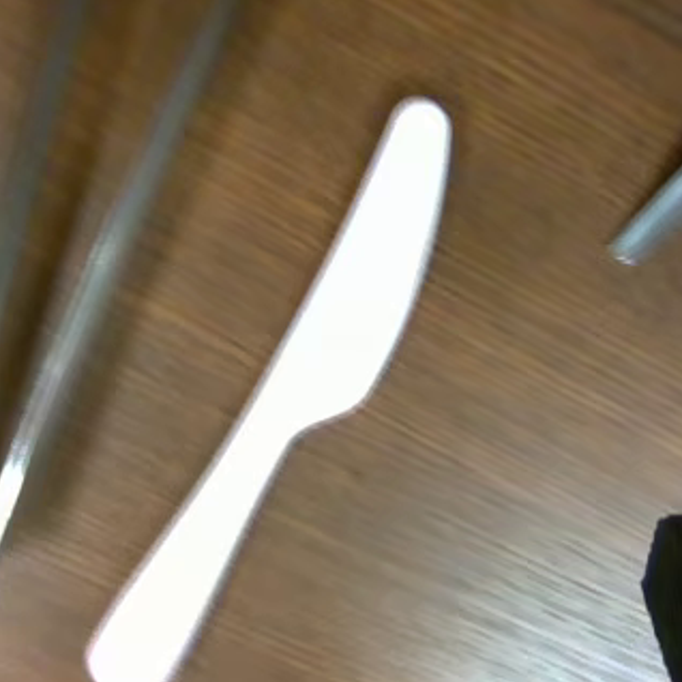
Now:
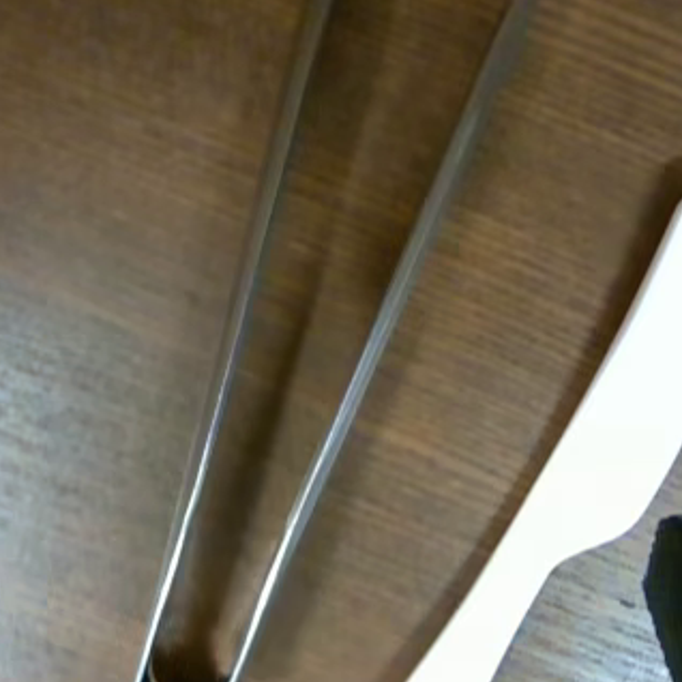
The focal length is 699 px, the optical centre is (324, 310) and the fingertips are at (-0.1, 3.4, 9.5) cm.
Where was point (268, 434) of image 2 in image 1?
[43, 302]
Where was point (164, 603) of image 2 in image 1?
out of view
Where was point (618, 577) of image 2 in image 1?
[350, 451]
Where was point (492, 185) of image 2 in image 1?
[247, 85]
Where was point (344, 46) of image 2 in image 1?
out of view
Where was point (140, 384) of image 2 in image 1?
out of view
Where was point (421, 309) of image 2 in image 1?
[184, 194]
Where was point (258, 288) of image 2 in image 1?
[36, 163]
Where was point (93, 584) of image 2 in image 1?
out of view
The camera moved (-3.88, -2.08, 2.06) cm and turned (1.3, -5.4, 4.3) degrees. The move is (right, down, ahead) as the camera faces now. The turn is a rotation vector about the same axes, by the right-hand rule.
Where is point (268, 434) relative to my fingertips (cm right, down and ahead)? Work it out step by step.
In image 1: (43, 302)
Lens distortion: small
With the camera's turn undone = (43, 302) rotated by (-1.3, 5.4, -4.3) degrees = (118, 336)
Disparity in x = 118 - 268 = -150 px
Pixels from centre = 118 - 324 = -206 px
Depth = (focal length * move right - pixels from centre * move ahead) / disparity = (699 * (-3.88) - (-206) * 2.06) / (-150) = (-2712.12 - (-424.36)) / (-150) = -2287.76 / (-150) = 15.3 cm
Right of the camera = (x - centre x) * depth / focal length = (268 - 324) * 15.3 / 699 = -1.2 cm
Down from the camera = (y - centre y) * depth / focal length = (434 - 310) * 15.3 / 699 = 2.7 cm
From the fingertips = (right, down, depth) - fingertips = (-1.2, 2.7, 15.3) - (-0.1, 3.4, 9.5) = (-1.1, -0.7, 5.8) cm
Between the fingers? no
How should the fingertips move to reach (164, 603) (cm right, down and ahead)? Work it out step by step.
In image 1: out of view, so can't triangulate
Estimated depth ~ 16.7 cm
Right of the camera = (x - centre x) * depth / focal length = (164 - 324) * 16.7 / 699 = -3.8 cm
Down from the camera = (y - centre y) * depth / focal length = (603 - 310) * 16.7 / 699 = 7.0 cm
From the fingertips = (right, down, depth) - fingertips = (-3.8, 7.0, 16.7) - (-0.1, 3.4, 9.5) = (-3.7, 3.6, 7.2) cm
Between the fingers? no
